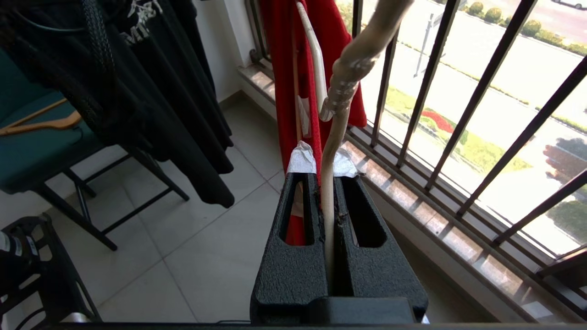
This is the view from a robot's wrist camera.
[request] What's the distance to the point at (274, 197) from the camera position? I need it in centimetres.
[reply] 137.6 centimetres
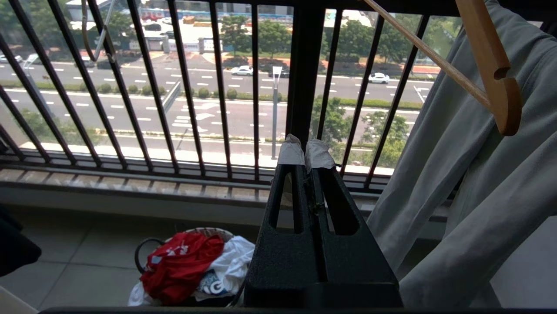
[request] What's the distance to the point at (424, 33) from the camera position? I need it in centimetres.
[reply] 91.1 centimetres
